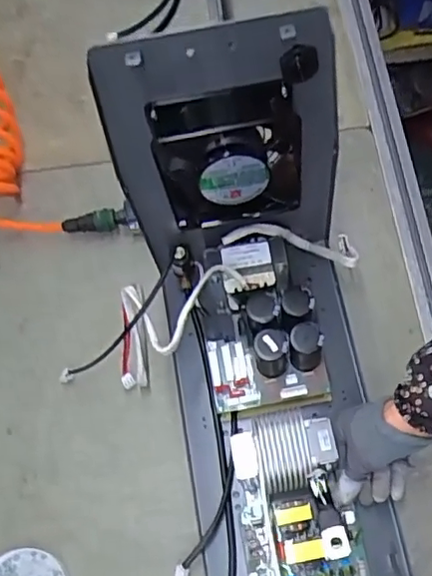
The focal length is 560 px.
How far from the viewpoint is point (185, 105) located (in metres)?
0.488

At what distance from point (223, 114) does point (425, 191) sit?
1.273 m

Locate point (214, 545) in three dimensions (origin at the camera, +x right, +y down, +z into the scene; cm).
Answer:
(-0.2, 26.3, 53.3)

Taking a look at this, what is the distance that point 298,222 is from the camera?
2.141 feet

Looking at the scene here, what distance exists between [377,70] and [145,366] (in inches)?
21.90

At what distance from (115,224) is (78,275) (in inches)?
3.02

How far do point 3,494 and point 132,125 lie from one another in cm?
40.4

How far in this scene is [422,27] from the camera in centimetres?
143.7

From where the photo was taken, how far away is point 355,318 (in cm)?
65.4

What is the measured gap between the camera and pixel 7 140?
78.7 cm

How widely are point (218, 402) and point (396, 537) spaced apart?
0.228 metres

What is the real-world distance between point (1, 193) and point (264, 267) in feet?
1.190

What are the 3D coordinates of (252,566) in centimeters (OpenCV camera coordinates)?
(3.6, 27.4, 50.6)

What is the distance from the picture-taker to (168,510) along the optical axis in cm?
57.6

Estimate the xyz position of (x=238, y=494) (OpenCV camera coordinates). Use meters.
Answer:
(0.025, 0.219, 0.557)

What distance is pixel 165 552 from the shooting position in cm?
55.3

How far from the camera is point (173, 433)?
61.6 cm

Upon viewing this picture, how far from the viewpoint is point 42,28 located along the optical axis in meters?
0.927
